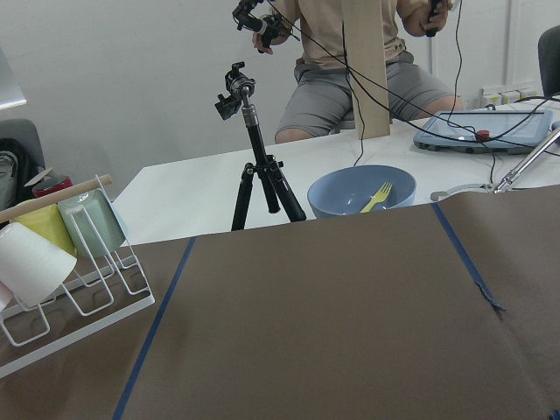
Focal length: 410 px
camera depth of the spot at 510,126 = 99.9 centimetres.
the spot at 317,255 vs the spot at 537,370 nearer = The spot at 537,370.
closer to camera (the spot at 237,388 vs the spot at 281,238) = The spot at 237,388.
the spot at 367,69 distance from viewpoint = 110.7 centimetres.
